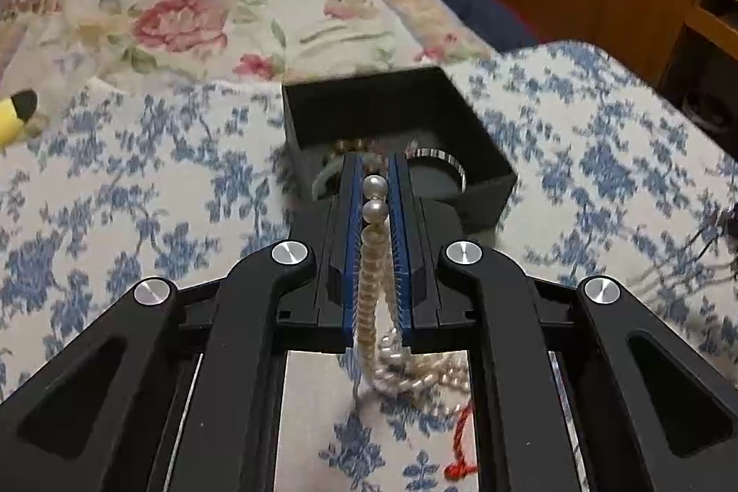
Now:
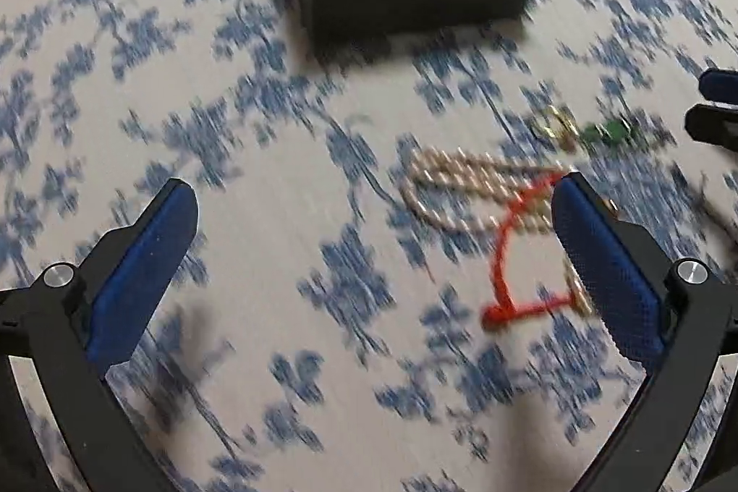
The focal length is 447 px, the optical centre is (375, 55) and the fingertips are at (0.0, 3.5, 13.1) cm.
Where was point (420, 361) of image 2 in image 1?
out of view
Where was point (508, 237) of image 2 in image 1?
[467, 418]
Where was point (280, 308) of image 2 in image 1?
[307, 468]
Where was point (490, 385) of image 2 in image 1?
out of view
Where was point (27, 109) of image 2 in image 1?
[88, 309]
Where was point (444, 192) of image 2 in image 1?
[422, 386]
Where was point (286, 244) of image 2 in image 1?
[310, 426]
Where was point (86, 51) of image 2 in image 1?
[131, 259]
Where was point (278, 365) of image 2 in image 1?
out of view
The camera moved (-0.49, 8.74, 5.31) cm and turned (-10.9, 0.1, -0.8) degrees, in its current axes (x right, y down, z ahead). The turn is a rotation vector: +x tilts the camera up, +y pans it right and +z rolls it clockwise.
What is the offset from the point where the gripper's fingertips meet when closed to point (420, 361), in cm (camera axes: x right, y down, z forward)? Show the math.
Match in image 1: out of view, so can't triangulate
Depth by eye ≈ 12.2 cm
Right of the camera ≈ 1.5 cm
Down from the camera ≈ 10.1 cm
Offset = (right, down, depth) - fingertips = (1.5, 10.1, 12.2) - (0.0, 3.5, 13.1) = (1.5, 6.6, -0.9) cm
Is that point where the fingertips would close? no
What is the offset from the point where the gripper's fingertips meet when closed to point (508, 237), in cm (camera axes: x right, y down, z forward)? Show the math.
Match in image 1: (467, 418)
Lens distortion: too large to triangulate
Depth by eye ≈ 15.8 cm
Right of the camera ≈ 5.1 cm
Down from the camera ≈ 7.1 cm
Offset = (right, down, depth) - fingertips = (5.1, 7.1, 15.8) - (0.0, 3.5, 13.1) = (5.1, 3.6, 2.7) cm
Is that point where the fingertips would close? no
